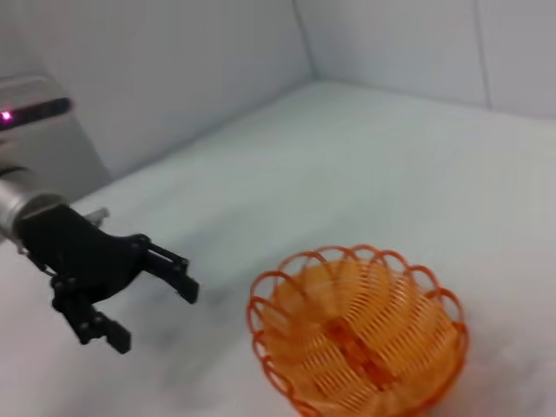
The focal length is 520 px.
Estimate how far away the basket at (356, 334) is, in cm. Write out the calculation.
True span ≈ 14.4 cm
Edges: (250, 330), (466, 330)
Span in pixels = 466 - 250 = 216 px
Depth = focal length * true span / span in pixels = 520 * 14.4 / 216 = 34.7 cm
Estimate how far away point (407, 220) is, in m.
0.49
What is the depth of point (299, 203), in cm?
58.3
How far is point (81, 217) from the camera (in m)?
0.46
